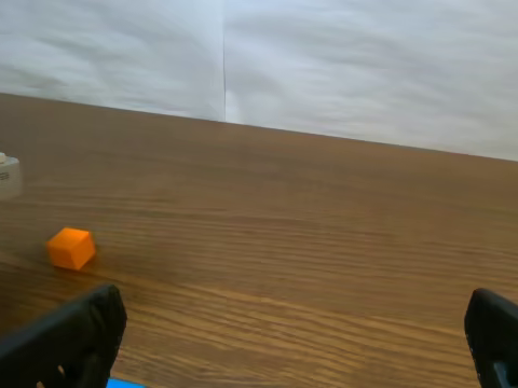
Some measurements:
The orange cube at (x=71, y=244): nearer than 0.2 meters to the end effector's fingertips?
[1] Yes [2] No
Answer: 2
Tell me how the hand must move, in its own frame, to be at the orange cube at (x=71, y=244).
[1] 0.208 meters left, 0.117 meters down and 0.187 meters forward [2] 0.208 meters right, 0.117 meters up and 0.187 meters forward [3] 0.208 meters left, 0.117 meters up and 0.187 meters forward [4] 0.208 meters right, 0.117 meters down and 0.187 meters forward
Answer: 1
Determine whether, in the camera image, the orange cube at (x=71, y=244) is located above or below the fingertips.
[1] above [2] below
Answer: 1
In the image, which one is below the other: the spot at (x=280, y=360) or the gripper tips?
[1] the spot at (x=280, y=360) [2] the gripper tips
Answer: 1
